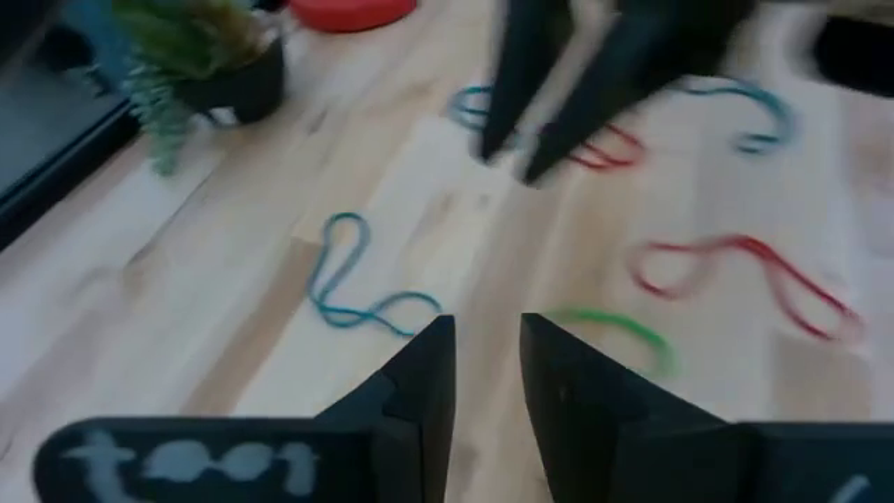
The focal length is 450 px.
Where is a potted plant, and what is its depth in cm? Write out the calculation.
Position in the image: (206, 57)
Opposite edges: (126, 89), (282, 64)
Size in the image = sqrt((282 - 126)**2 + (89 - 64)**2) = 158 px
True size ~ 12.2 cm
Depth = focal length * true size / size in the image = 450 * 12.2 / 158 = 34.7 cm
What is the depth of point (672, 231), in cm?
29.7
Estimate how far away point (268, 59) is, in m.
0.353
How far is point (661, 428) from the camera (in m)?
0.057
